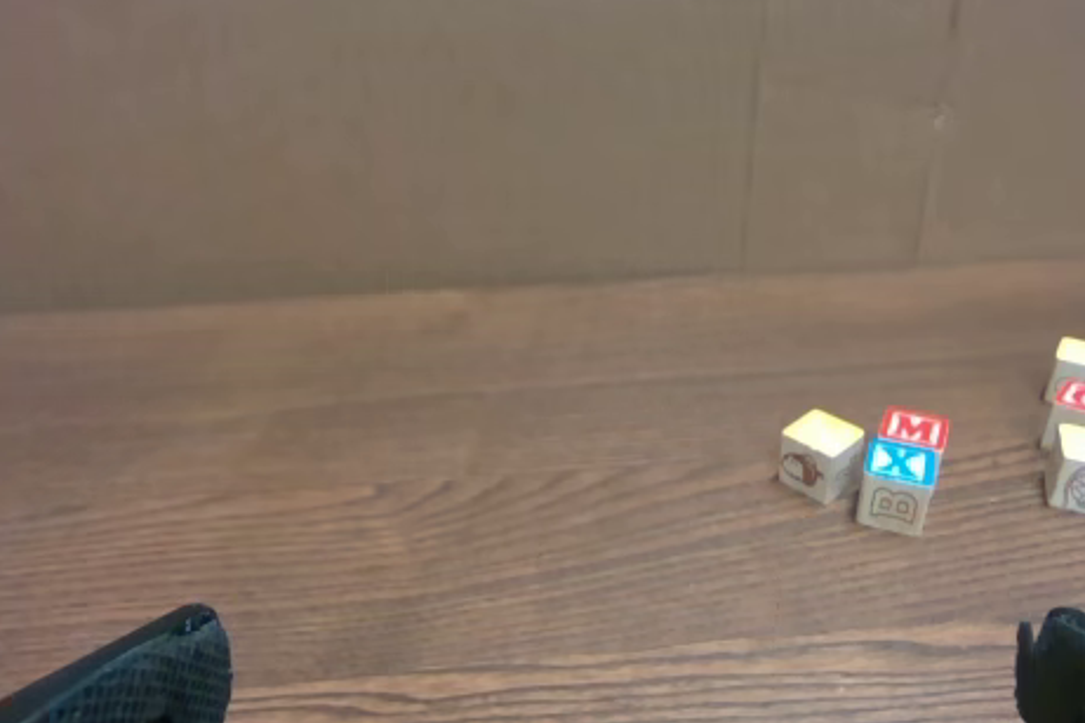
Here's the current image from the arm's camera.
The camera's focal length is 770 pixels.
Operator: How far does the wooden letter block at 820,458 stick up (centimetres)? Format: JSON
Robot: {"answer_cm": 3.0}
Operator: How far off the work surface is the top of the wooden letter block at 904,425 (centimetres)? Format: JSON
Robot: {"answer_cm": 3.1}
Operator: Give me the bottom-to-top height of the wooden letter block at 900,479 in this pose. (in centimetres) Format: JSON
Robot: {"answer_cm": 3.0}
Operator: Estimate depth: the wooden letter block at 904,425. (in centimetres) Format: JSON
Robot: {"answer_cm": 37.5}
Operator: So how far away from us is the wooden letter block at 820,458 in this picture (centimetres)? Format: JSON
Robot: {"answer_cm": 36.4}
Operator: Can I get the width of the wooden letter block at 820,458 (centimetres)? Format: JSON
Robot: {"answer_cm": 3.7}
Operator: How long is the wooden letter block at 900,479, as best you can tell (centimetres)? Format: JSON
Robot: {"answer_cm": 4.1}
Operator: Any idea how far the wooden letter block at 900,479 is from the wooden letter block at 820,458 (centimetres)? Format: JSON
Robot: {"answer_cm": 3.8}
